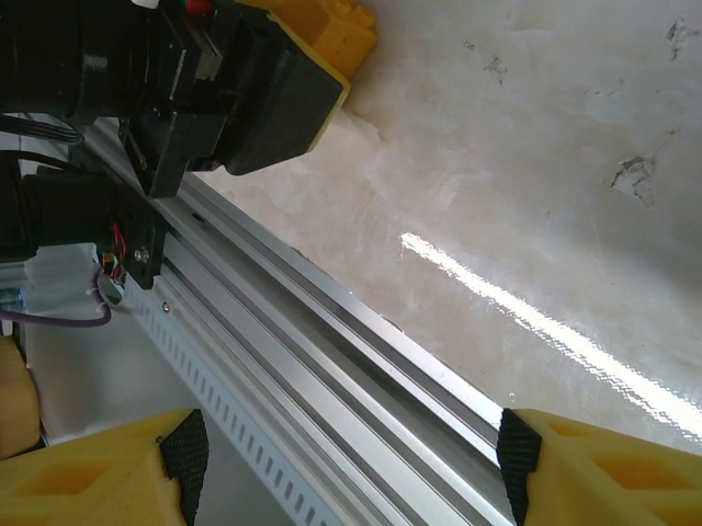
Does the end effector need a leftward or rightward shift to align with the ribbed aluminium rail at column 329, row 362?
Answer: left
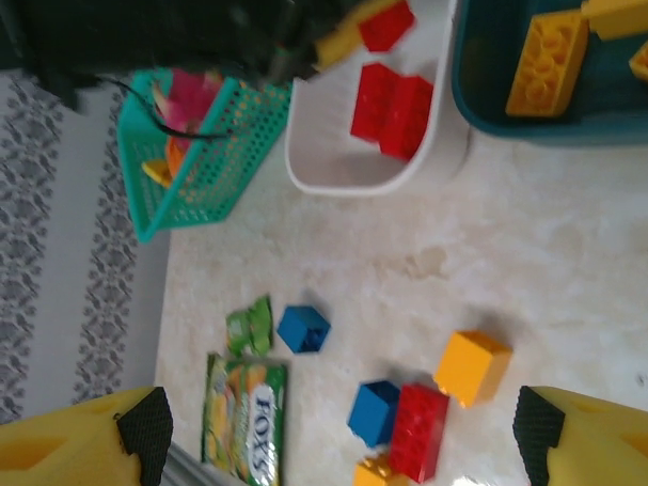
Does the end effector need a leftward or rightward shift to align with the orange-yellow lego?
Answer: right
